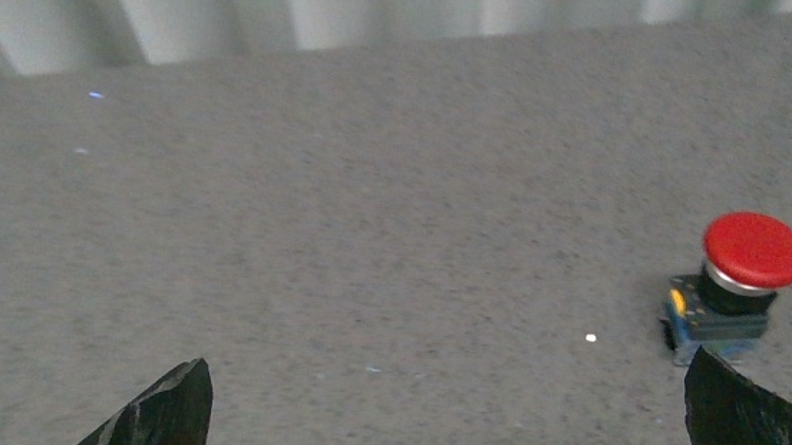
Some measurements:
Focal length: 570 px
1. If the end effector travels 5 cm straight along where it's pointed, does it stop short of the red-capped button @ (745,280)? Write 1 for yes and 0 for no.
1
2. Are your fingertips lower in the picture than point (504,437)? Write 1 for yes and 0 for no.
0
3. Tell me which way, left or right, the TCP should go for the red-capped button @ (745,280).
Right
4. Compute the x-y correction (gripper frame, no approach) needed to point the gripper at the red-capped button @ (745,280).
13.5 cm right and 5.4 cm down
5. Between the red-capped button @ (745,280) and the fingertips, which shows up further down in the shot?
The fingertips
